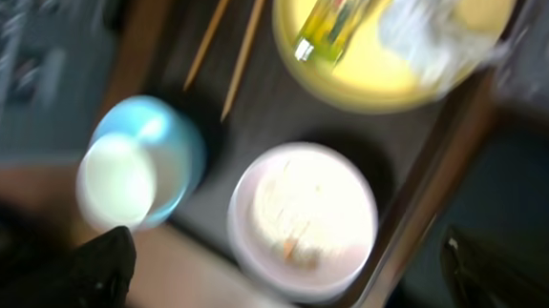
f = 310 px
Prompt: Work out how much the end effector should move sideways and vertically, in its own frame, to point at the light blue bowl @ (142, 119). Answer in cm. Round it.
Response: 15 cm to the left, 5 cm down

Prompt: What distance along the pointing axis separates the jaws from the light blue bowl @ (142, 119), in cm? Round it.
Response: 23 cm

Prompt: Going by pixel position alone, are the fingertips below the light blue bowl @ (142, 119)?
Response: yes

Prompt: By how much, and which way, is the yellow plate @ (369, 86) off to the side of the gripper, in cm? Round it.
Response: 8 cm to the right

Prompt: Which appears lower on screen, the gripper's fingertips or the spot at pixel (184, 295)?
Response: the spot at pixel (184, 295)

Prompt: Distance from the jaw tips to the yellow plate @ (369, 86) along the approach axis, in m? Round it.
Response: 0.20 m

